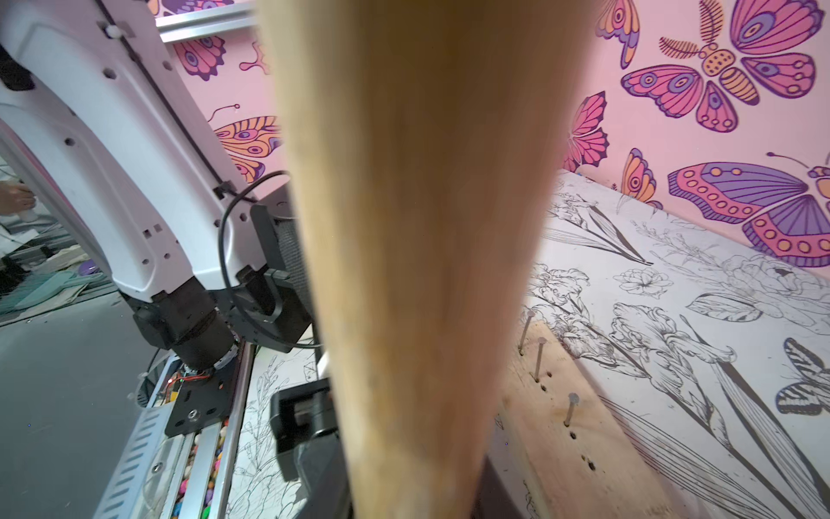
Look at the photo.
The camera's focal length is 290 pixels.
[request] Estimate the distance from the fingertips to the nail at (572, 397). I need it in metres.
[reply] Approximately 0.231 m.
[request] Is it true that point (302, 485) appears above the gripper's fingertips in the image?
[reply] No.
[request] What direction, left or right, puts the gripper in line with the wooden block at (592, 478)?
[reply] Right, judging by the image.
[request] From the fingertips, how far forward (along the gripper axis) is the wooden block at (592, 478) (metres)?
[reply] 0.063 m or so.
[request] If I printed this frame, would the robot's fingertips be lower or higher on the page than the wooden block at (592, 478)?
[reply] The robot's fingertips are higher in the frame.
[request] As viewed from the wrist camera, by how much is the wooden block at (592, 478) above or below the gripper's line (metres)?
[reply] Around 0.146 m down, I think.
